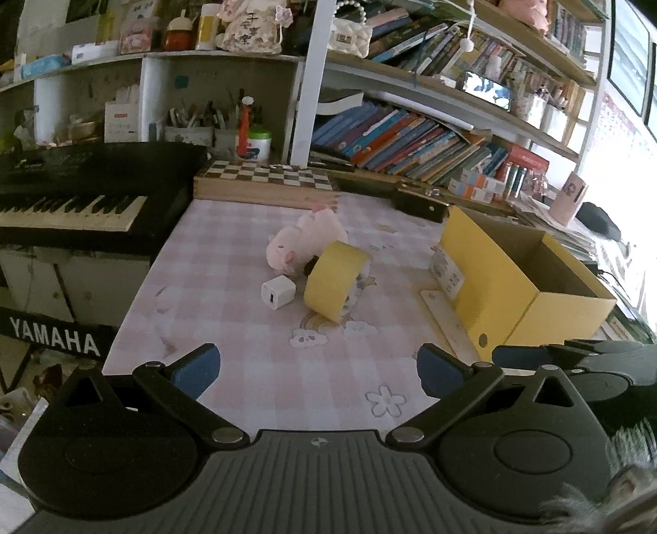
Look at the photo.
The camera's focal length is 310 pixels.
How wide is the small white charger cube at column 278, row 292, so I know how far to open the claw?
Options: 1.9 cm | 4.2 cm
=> 4.2 cm
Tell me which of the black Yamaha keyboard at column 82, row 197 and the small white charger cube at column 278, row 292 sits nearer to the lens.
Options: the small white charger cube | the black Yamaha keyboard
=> the small white charger cube
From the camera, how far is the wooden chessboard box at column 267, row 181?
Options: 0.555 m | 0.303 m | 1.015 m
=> 0.555 m
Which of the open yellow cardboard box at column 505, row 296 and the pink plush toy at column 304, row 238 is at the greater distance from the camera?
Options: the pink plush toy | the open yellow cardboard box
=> the pink plush toy
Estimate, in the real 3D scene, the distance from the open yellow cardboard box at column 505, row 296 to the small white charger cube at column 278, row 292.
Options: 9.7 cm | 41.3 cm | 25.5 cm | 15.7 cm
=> 25.5 cm
